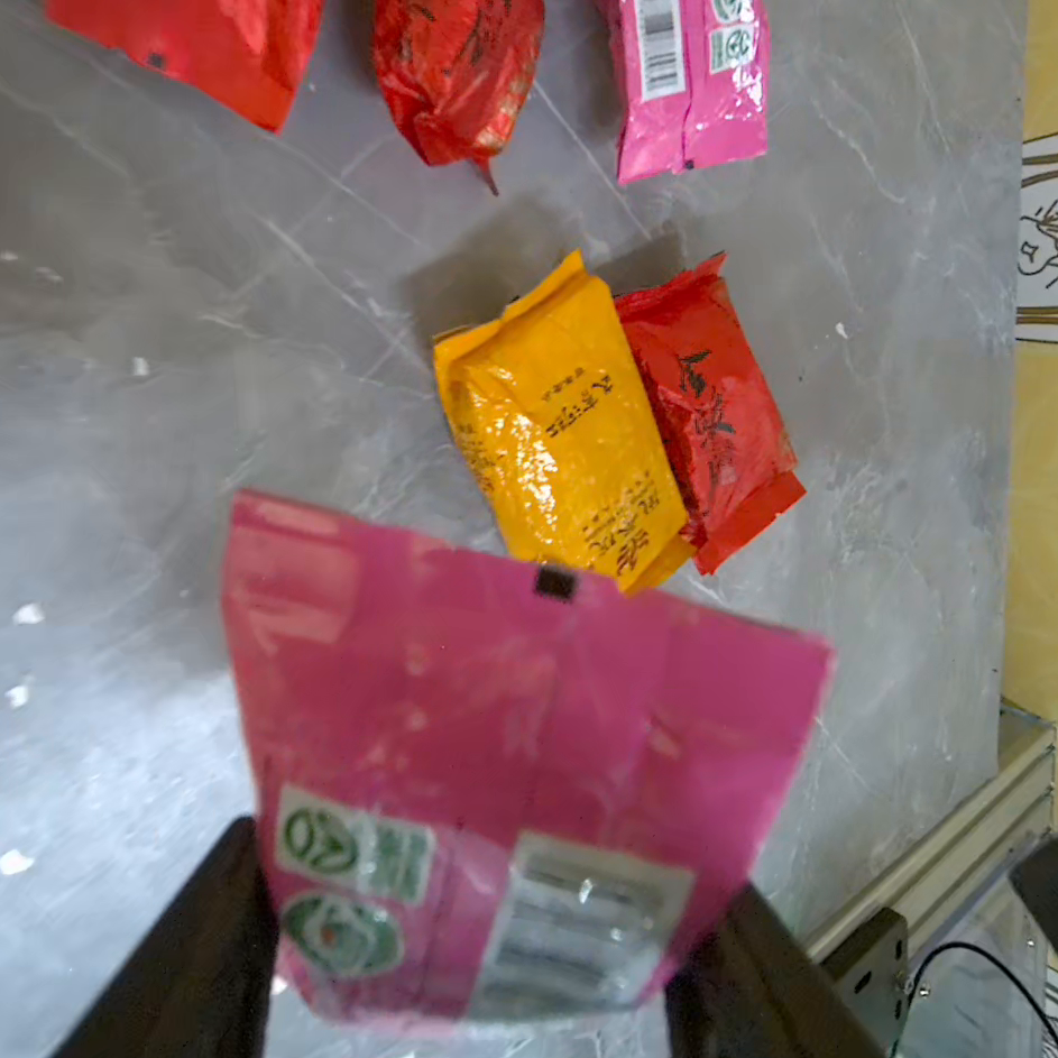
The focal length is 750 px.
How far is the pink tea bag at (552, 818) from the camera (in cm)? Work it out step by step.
Physical span: about 4.8 cm
Opposite edges: (246, 742), (751, 868)
Apparent span = sqrt((751 - 246)^2 + (868 - 742)^2) = 520 px
Distance from the camera = focal length * physical span / apparent span = 750 * 4.8 / 520 = 6.9 cm
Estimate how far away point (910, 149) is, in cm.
36.6
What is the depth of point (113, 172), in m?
0.178
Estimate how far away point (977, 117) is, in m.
0.398
